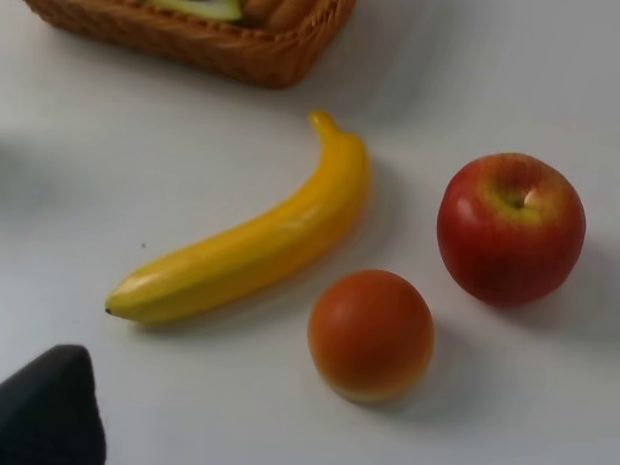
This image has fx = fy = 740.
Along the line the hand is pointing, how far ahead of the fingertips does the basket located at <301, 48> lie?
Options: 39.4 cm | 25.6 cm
39.4 cm
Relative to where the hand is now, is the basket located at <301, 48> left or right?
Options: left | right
left
